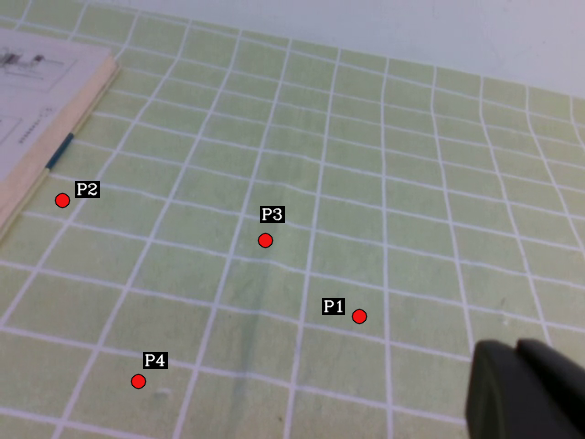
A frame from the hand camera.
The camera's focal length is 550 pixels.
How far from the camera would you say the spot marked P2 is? 13.1 inches
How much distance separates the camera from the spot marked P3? 13.3 inches
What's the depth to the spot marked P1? 12.1 inches
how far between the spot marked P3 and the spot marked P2 4.8 inches
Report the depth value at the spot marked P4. 10.0 inches
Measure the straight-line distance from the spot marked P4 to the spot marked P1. 4.8 inches
